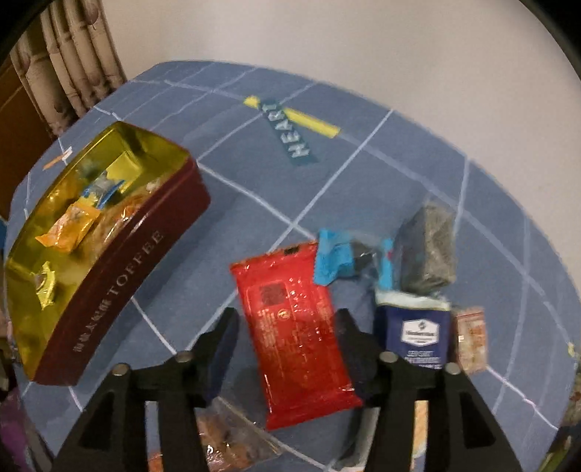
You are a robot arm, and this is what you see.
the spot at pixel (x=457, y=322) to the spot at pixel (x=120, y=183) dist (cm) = 31.6
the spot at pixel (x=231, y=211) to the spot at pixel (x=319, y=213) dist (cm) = 6.9
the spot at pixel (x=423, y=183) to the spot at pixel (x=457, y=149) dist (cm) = 12.2
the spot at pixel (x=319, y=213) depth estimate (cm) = 17.7
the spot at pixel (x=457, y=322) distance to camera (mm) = 114
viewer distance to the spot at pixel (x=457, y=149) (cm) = 23.5
